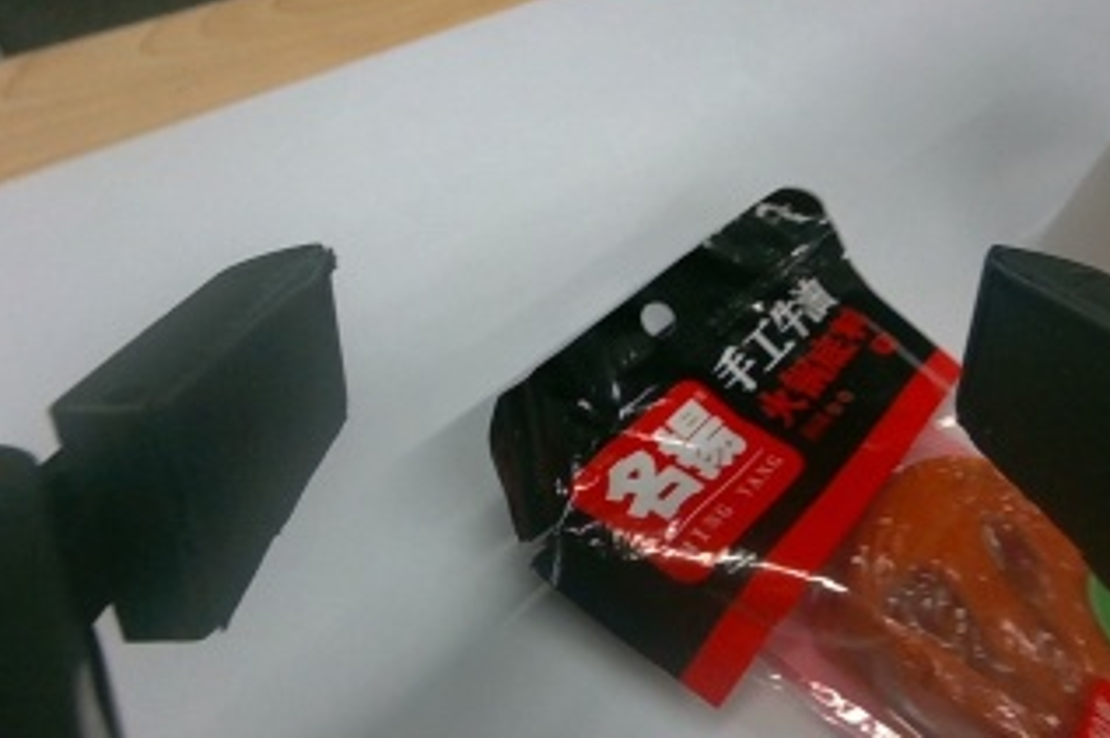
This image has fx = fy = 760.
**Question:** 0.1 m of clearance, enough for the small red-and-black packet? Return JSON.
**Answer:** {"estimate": true}

